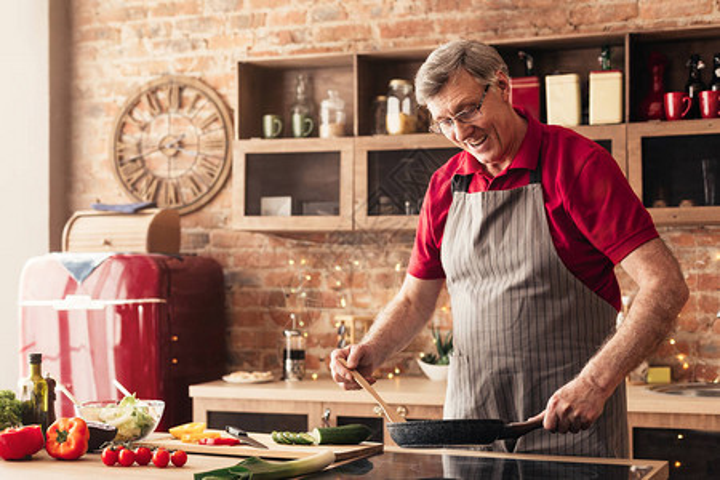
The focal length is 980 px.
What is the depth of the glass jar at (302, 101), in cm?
444.5
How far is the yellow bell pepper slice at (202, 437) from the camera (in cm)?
240.6
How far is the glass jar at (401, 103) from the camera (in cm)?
420.3
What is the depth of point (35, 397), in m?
2.445
